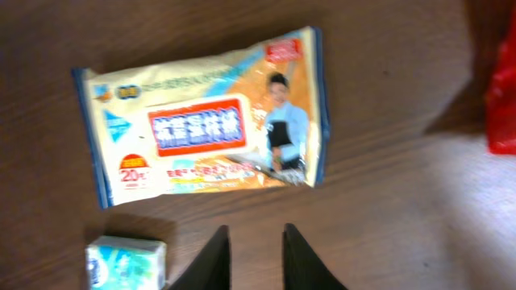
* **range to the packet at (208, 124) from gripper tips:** 15 centimeters.
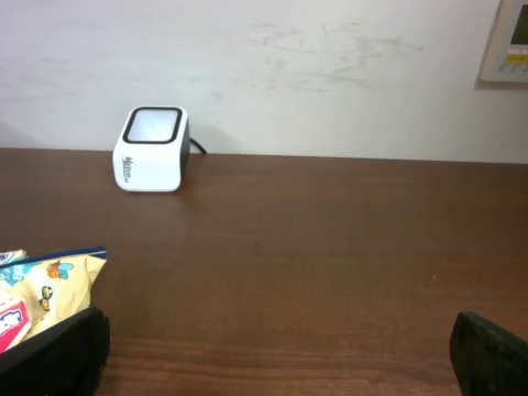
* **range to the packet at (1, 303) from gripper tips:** 25 centimeters.
